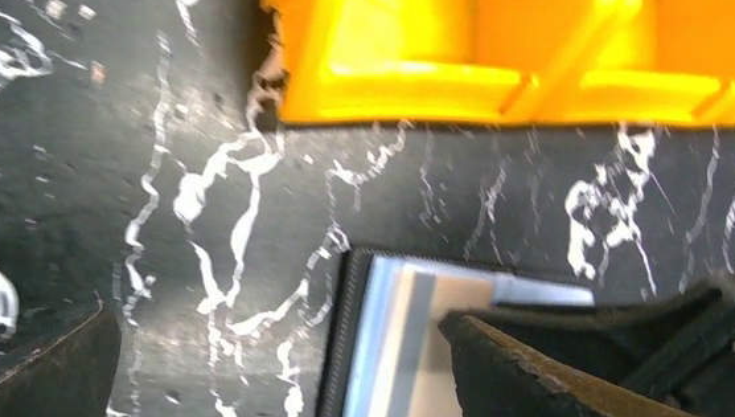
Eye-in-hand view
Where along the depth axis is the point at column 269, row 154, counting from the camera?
26 centimeters
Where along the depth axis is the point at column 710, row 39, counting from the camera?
33 centimeters
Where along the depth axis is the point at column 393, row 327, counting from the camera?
28 centimeters
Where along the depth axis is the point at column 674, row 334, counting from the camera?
20 centimeters
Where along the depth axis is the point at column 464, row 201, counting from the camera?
31 centimeters
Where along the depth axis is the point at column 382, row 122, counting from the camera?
28 centimeters
